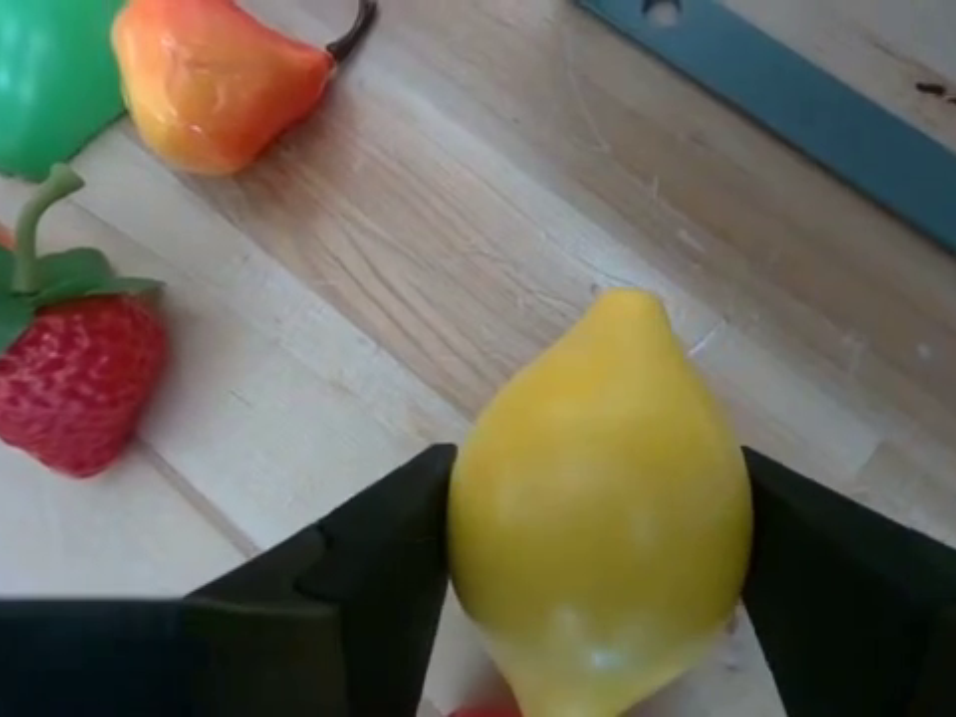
In the wrist camera image, the vertical offset of the strawberry at [52, 379] from the gripper's pointing line is 1.7 cm up.
The gripper-frame move from the fingertips to the green fruit at [20, 70] is 10.7 cm left, 6.4 cm up and 3.8 cm forward.
Relative to the gripper, the strawberry at [52, 379] is on the left.
The gap from the gripper tips to the yellow lemon at [598, 500] is around 2.9 cm.
